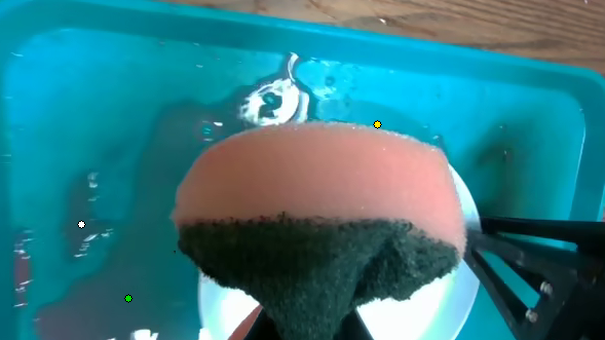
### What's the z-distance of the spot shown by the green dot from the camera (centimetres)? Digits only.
19.7

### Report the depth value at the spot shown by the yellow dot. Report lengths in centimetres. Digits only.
21.5

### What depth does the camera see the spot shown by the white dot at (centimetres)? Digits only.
18.5

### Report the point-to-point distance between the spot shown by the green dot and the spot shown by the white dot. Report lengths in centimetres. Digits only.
5.1

